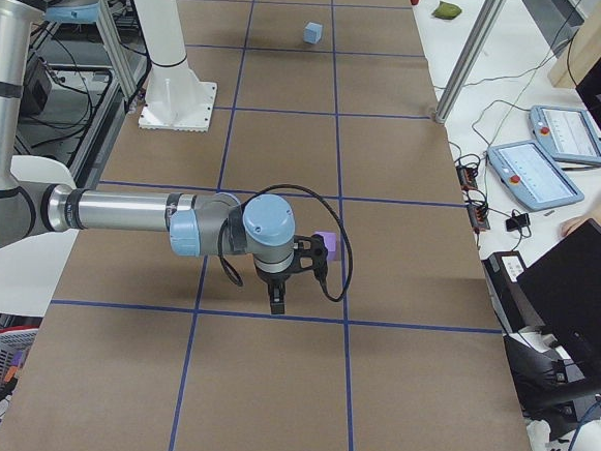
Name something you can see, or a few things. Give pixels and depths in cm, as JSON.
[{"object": "green bean bag", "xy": [447, 10], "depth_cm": 203.6}, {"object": "black laptop", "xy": [563, 287], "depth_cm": 87.3}]
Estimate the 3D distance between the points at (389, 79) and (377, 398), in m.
1.212
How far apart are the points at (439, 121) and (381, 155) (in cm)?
28.5
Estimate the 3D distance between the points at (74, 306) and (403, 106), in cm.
132.0
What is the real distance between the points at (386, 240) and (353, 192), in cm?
19.5
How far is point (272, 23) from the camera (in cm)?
182.2
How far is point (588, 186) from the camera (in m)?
1.395
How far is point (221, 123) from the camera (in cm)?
142.9
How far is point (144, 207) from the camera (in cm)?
71.2
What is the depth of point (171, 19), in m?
1.152
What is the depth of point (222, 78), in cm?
157.9
